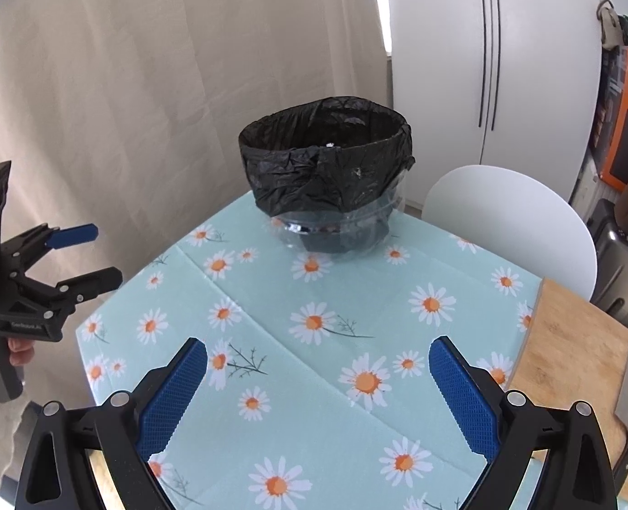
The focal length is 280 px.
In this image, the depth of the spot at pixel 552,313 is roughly 27.5 centimetres.
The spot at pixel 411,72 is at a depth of 109.5 centimetres.
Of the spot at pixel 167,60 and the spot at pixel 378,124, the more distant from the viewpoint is the spot at pixel 167,60.
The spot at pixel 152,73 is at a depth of 47.5 centimetres.
